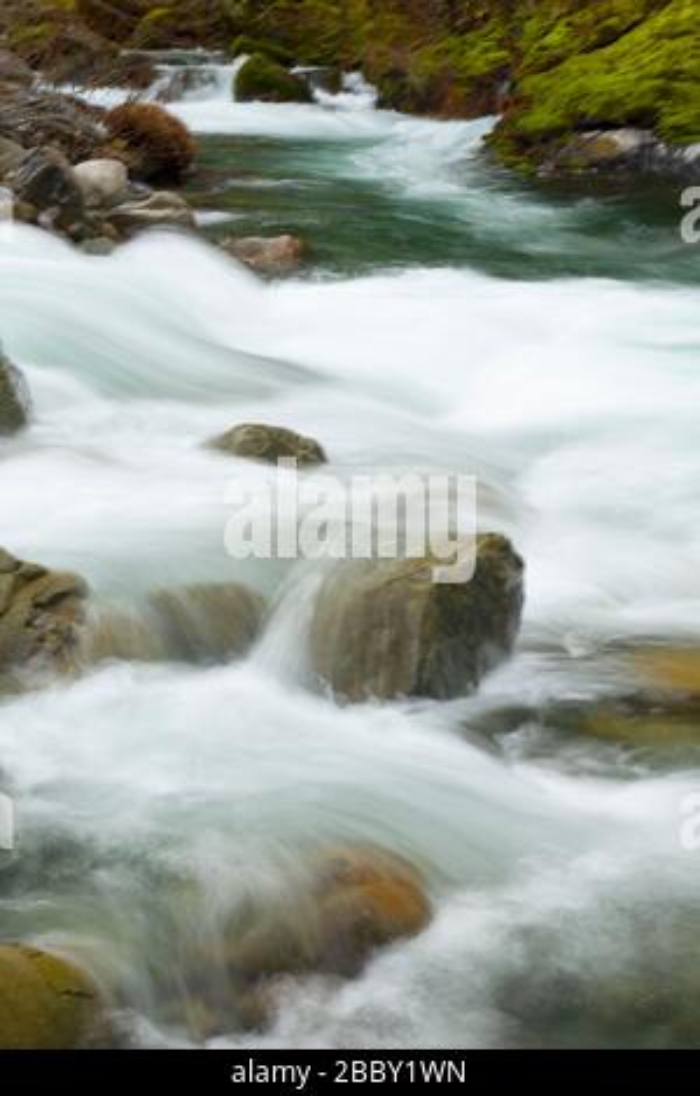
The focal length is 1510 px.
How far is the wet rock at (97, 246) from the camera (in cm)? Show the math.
Endpoints: (78, 246), (117, 245)
True span ≈ 30.5 cm
Span in pixels = √((117 - 78)² + (246 - 245)²) = 39 px
Depth = focal length × true span / span in pixels = 1510 × 30.5 / 39 = 1180.9 cm
